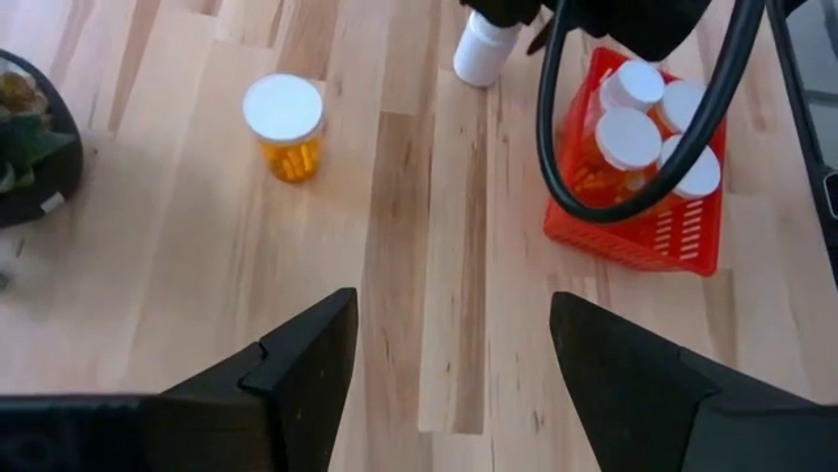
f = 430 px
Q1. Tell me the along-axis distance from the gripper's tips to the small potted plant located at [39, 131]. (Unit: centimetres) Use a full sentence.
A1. The remaining forward travel before the fingers are even with the small potted plant located at [39, 131] is 11.1 centimetres.

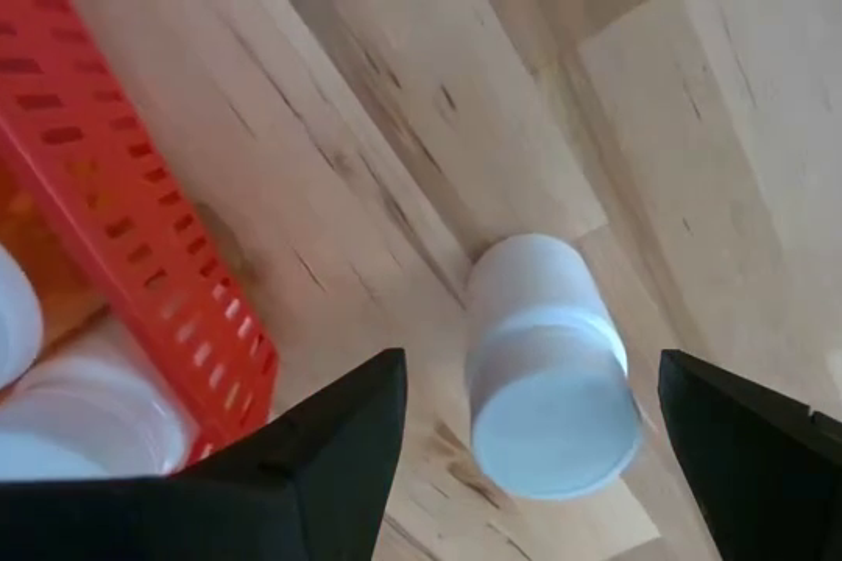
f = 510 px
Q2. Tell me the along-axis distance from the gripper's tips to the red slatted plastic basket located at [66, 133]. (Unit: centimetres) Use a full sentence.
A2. The remaining forward travel before the fingers are even with the red slatted plastic basket located at [66, 133] is 1.2 centimetres.

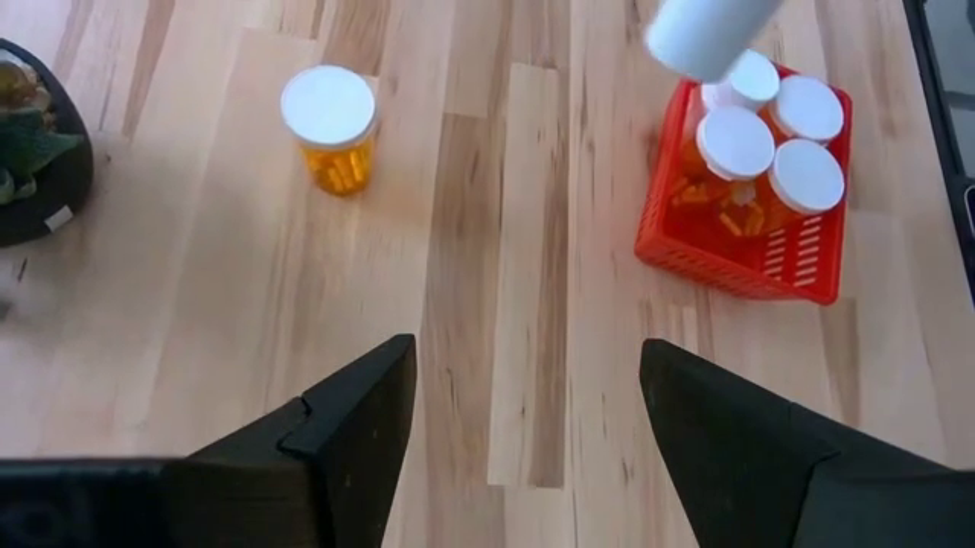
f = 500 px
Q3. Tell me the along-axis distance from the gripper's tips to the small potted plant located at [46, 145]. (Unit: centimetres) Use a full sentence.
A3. The remaining forward travel before the fingers are even with the small potted plant located at [46, 145] is 11.0 centimetres.

